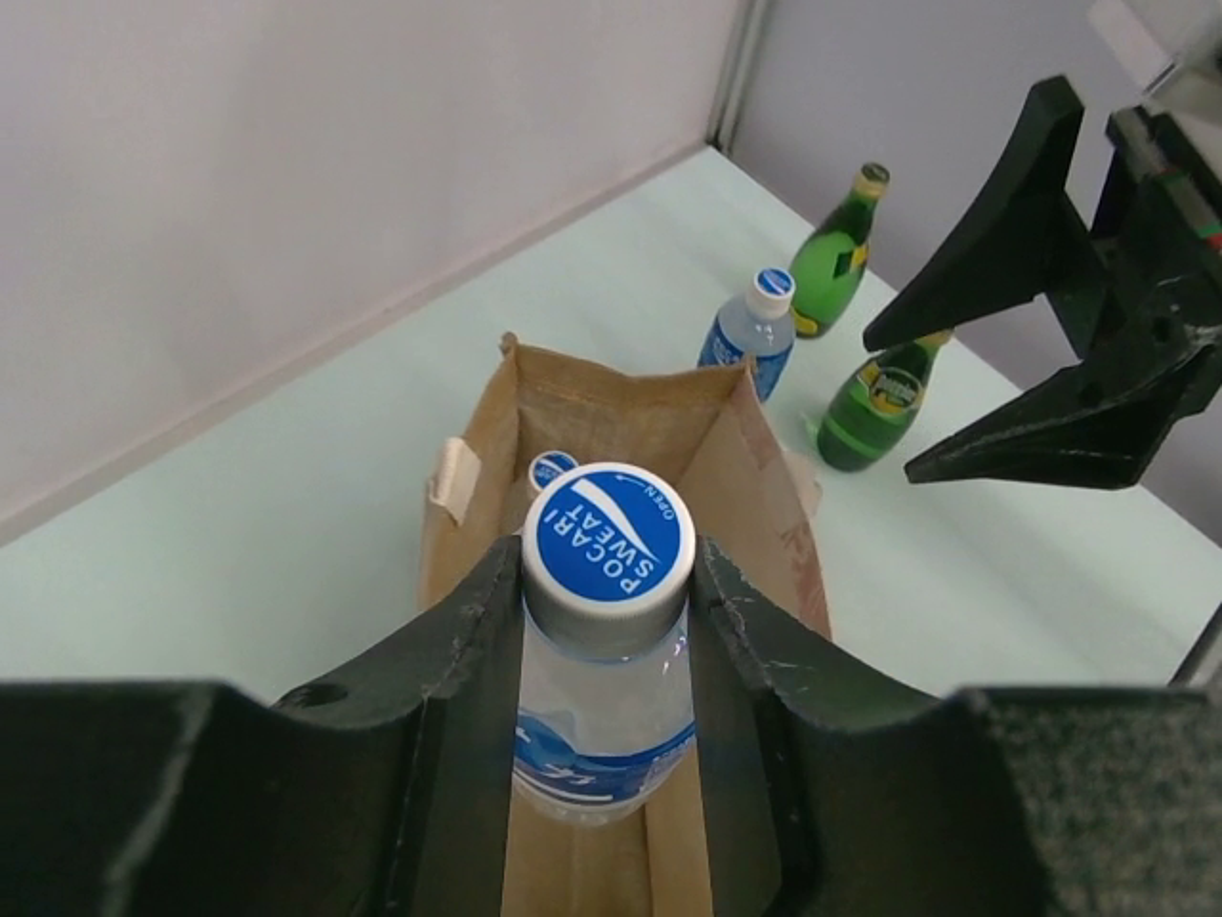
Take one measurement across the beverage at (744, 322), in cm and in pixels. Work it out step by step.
Real span ≈ 5.9 cm
Opposite edges: (719, 311), (792, 344)
Apparent span = √((792 − 719)² + (344 − 311)²) = 80 px
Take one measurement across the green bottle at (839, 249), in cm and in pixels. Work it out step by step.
Real span ≈ 5.6 cm
Opposite edges: (812, 236), (866, 263)
Apparent span = √((866 − 812)² + (263 − 236)²) = 60 px
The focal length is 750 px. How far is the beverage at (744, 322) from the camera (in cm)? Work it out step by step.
Depth = focal length × real span ÷ apparent span = 750 × 5.9 ÷ 80 = 55.3 cm
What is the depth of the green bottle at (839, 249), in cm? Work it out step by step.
Depth = focal length × real span ÷ apparent span = 750 × 5.6 ÷ 60 = 70.0 cm
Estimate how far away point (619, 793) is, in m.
0.188
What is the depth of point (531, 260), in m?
0.775
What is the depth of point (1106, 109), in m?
0.611
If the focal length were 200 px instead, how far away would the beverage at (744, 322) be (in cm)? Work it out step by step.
Depth = focal length × real span ÷ apparent span = 200 × 5.9 ÷ 80 = 14.8 cm
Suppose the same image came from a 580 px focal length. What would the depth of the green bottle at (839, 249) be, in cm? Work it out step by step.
Depth = focal length × real span ÷ apparent span = 580 × 5.6 ÷ 60 = 54.1 cm
